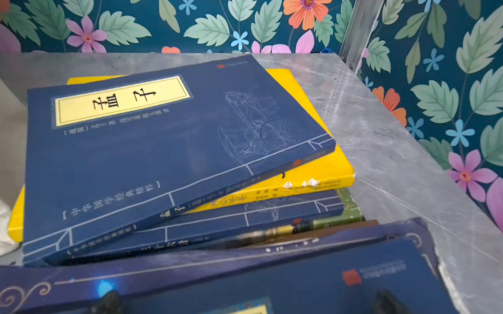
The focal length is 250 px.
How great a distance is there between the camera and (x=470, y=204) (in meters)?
0.256

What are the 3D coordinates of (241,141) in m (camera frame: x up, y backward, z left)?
(0.009, -0.173, 0.007)

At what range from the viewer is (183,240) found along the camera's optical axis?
0.146 m

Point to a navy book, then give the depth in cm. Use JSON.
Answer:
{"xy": [150, 146], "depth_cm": 16.2}

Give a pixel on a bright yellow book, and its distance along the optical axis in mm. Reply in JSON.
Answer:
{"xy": [317, 168], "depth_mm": 174}

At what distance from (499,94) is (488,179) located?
0.085 metres

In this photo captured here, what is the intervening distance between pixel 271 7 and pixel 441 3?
22.4 centimetres

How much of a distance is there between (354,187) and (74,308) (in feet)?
0.754

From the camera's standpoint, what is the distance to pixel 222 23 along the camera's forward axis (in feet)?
1.338

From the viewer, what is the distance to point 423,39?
34.9 centimetres

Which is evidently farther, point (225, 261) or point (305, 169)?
point (305, 169)

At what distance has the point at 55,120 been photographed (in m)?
0.166

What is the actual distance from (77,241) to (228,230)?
0.261 feet

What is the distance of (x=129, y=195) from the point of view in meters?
0.136

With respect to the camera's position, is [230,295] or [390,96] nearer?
[230,295]

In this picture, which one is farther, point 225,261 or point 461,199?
point 461,199

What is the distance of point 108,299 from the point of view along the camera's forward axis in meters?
0.085

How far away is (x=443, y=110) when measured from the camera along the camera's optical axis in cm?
32.8

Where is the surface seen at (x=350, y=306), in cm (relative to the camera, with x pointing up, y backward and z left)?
(-5.5, -10.0, -3.9)
